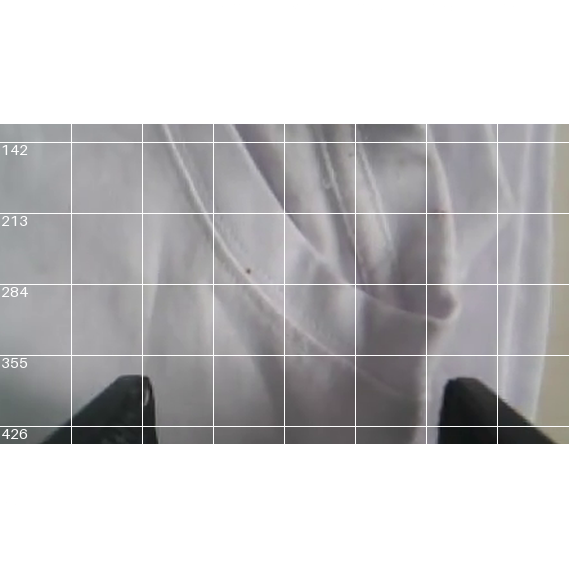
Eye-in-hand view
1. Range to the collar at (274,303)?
Approx. 15.9 centimetres
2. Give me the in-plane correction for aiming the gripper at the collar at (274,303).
Left by 0.4 centimetres, up by 0.3 centimetres
